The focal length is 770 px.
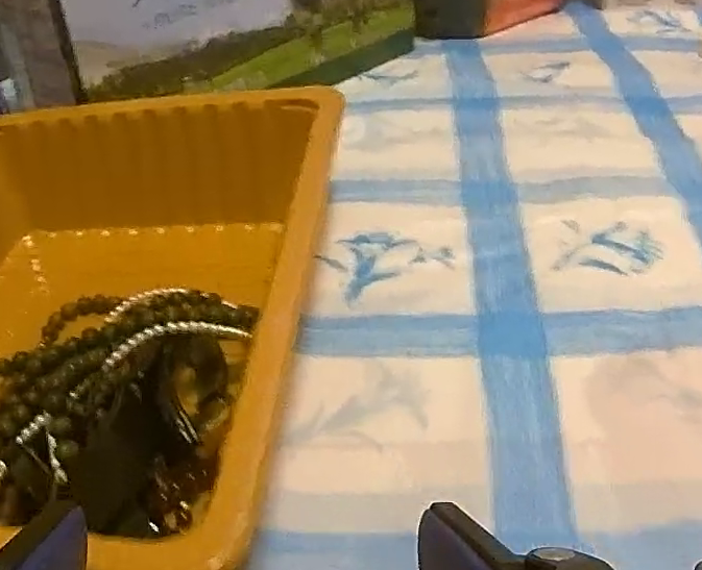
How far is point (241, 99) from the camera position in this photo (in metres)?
0.37

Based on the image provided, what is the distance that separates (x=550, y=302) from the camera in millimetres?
331

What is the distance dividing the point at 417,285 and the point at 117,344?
137mm

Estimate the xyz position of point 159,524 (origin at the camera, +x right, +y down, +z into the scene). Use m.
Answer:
(-0.060, 0.076, 0.234)

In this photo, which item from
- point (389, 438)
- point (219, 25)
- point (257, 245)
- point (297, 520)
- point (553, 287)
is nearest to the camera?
point (297, 520)

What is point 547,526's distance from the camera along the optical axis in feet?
0.79

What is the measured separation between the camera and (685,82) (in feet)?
1.65

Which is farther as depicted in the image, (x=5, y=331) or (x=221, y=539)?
(x=5, y=331)

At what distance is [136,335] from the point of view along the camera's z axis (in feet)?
0.91

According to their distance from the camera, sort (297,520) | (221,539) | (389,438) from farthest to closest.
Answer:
(389,438), (297,520), (221,539)

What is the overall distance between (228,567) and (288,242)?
129 mm

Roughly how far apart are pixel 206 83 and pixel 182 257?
0.440ft

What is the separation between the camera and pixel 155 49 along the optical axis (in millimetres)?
422

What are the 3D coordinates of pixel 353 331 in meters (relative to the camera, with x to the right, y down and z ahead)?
(0.001, 0.020, 0.327)

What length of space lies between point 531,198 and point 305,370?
16.1 centimetres

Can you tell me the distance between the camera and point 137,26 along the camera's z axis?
16.03 inches

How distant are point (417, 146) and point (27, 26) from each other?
0.782 feet

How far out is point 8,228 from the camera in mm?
397

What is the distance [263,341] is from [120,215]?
0.20 m

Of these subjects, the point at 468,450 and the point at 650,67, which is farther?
the point at 650,67

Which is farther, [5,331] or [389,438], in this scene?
[5,331]

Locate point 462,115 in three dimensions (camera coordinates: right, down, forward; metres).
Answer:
(0.071, -0.105, 0.475)

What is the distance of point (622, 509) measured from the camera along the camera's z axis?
9.61 inches
